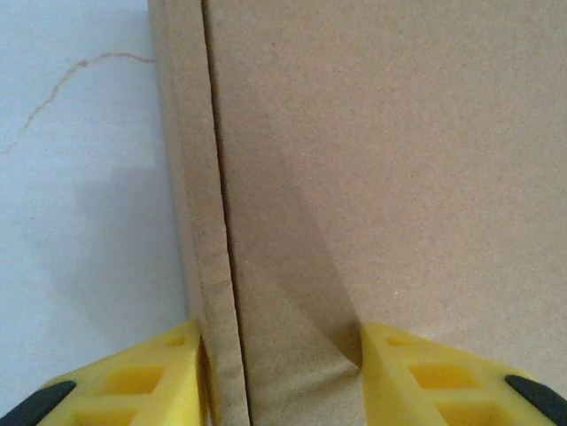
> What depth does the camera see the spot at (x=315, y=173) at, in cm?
Approximately 9.8 cm.
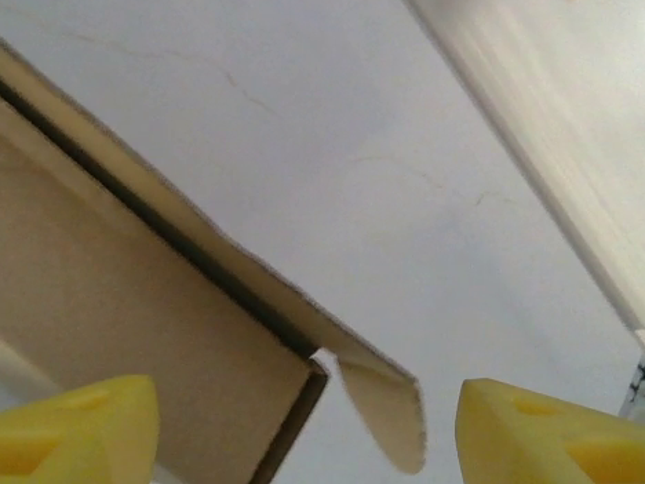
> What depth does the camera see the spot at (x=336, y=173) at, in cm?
Approximately 41.5 cm.
